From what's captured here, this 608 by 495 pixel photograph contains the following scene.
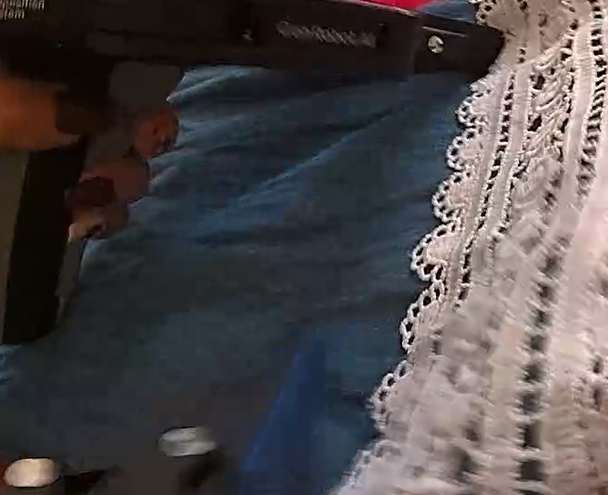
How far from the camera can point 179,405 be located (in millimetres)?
156

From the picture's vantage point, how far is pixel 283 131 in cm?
20.2

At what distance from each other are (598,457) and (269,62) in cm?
10.5

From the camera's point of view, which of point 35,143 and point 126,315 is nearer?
point 35,143

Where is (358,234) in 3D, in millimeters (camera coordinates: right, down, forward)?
(15, -4, 155)

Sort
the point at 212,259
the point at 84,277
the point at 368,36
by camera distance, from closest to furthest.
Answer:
the point at 368,36, the point at 212,259, the point at 84,277

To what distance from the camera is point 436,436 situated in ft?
0.288

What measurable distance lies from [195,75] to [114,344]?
5.26 inches

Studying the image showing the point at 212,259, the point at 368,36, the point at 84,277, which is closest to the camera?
the point at 368,36

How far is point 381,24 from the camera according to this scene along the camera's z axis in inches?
5.01

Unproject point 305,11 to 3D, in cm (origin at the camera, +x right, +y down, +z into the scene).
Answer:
(-0.2, -5.3, 12.1)

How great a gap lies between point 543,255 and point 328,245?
0.074 m

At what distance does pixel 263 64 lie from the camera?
0.125 meters

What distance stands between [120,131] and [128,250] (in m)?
0.059

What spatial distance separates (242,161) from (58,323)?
0.321 feet

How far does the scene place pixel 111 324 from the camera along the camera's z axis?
0.628 feet

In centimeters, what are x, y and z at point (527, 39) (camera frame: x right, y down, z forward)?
(6.7, -6.4, 15.4)

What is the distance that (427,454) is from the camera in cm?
8.7

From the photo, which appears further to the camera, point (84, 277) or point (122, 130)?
point (84, 277)

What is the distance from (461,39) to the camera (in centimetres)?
16.6

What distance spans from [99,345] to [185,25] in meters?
0.120

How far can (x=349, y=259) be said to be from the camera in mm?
151

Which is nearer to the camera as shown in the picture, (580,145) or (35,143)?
(580,145)
